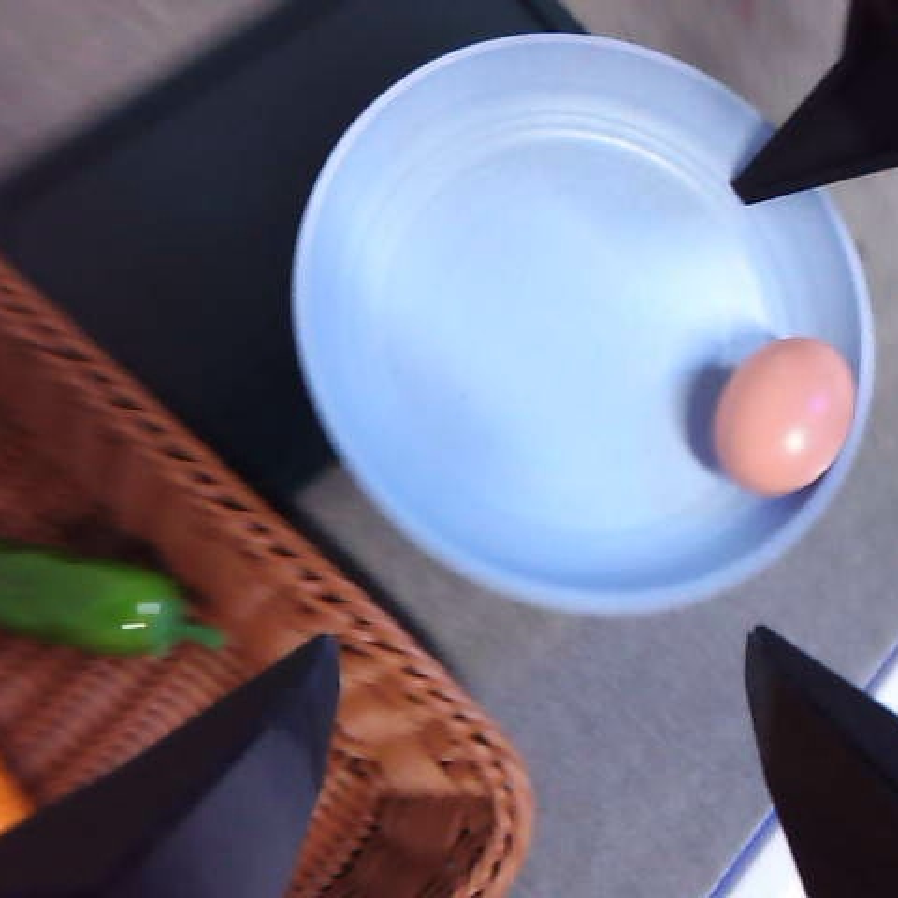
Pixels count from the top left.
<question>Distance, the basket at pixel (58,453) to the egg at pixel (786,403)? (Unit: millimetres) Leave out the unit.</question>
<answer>253</answer>
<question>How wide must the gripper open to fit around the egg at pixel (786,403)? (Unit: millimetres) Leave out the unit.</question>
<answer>45</answer>
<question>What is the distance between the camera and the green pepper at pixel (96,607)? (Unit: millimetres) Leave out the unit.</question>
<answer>269</answer>
